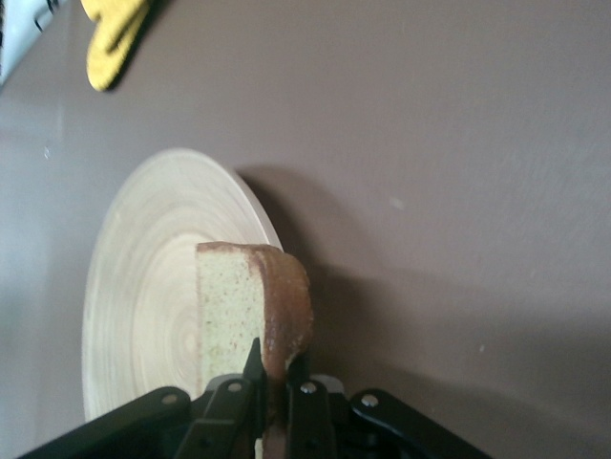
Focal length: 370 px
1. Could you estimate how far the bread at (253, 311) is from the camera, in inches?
about 7.4 inches
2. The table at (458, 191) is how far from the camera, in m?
about 0.175 meters
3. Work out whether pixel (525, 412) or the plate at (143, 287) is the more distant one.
the plate at (143, 287)
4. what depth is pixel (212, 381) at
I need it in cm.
about 12.6 centimeters
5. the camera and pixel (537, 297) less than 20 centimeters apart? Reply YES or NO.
YES
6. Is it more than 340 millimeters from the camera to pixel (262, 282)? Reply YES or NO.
NO
